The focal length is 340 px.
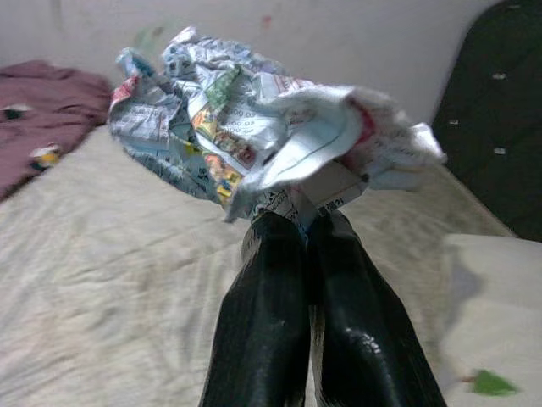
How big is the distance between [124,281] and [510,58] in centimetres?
112.7

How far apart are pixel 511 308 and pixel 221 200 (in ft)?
1.76

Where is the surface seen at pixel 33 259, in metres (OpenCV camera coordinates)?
(-0.435, 0.107, 0.633)

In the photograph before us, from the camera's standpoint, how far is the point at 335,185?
8.5 cm

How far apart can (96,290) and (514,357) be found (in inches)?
24.40

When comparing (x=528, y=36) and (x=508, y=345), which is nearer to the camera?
(x=508, y=345)

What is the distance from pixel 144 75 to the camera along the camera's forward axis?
119 millimetres

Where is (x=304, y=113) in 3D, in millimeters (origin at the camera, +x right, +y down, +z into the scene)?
(8, -19, 75)

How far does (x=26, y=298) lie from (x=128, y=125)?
596 millimetres

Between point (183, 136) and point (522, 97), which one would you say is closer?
point (183, 136)

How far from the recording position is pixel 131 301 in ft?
1.91

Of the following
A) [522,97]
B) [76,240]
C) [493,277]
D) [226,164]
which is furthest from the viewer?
[522,97]

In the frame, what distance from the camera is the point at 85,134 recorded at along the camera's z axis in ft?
3.50

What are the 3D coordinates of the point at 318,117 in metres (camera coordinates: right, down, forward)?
(0.011, -0.018, 0.074)

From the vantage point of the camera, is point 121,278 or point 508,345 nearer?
point 508,345

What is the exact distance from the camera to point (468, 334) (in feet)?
1.54

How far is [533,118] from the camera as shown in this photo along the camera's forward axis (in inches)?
33.82

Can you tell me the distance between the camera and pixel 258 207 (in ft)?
0.29

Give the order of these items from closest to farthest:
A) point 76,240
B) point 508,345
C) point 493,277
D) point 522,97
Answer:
point 508,345 → point 493,277 → point 76,240 → point 522,97

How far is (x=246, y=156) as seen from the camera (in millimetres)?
86

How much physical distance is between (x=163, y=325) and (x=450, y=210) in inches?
31.35

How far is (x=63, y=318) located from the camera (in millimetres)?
540

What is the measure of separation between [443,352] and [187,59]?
537mm
